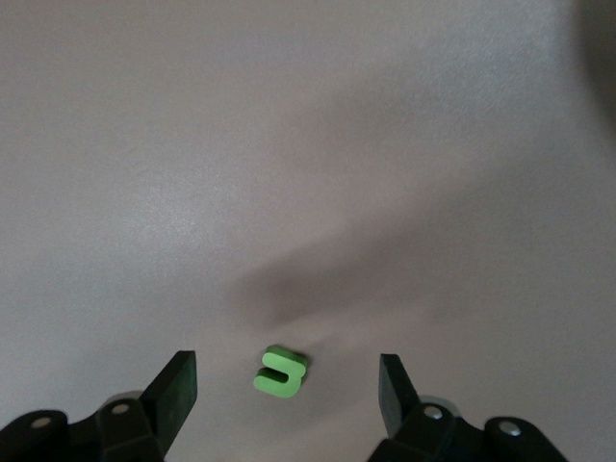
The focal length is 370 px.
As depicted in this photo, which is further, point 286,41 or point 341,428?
point 341,428

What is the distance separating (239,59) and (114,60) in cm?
6.2

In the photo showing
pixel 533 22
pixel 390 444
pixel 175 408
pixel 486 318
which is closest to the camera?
pixel 390 444

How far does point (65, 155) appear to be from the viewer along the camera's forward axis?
19.1cm

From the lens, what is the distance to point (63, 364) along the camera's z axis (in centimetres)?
21.4

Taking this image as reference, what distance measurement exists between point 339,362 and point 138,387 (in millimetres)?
117

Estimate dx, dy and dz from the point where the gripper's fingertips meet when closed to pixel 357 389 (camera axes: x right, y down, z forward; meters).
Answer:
(0.036, 0.024, 0.043)

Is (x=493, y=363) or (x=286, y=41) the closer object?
(x=286, y=41)

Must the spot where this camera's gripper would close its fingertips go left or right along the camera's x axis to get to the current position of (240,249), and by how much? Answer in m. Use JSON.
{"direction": "left", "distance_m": 0.027}

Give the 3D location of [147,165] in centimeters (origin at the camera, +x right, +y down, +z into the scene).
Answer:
(-8.4, -3.6, 19.0)

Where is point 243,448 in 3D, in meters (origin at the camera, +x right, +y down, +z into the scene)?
(-0.040, 0.125, 0.218)

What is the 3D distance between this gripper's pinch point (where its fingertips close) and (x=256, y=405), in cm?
6.3

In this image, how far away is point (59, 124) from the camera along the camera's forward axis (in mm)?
189

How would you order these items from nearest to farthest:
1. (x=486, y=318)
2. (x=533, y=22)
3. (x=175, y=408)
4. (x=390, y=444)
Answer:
1. (x=390, y=444)
2. (x=175, y=408)
3. (x=533, y=22)
4. (x=486, y=318)

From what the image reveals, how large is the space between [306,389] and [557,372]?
0.448 ft

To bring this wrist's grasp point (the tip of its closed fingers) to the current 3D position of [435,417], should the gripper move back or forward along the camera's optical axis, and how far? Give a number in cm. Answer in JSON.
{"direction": "back", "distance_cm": 5.8}

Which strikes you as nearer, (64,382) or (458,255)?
(458,255)

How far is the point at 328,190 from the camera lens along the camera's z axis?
0.188 meters

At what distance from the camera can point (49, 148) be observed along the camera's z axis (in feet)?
0.627

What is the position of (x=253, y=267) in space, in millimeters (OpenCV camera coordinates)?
(-30, 17, 197)

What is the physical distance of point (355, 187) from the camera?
7.37 inches

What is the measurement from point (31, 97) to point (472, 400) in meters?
0.282

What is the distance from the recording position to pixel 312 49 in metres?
0.176

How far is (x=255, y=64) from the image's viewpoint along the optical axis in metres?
0.179

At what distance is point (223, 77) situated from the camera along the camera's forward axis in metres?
0.181

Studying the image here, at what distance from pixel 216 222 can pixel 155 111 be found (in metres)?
0.063

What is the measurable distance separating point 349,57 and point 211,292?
138 millimetres
